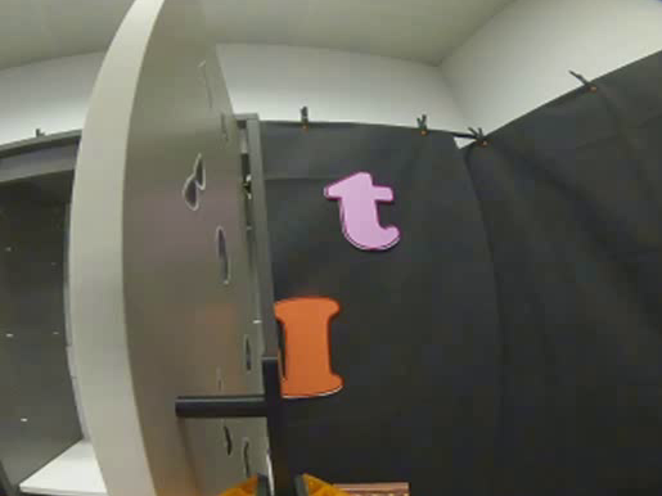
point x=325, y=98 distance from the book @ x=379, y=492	1919 mm
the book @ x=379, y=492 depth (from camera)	673 mm
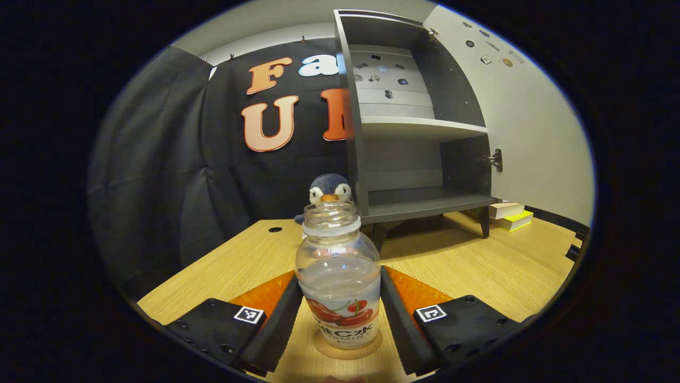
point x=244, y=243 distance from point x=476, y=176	770 mm
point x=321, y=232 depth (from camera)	107 mm
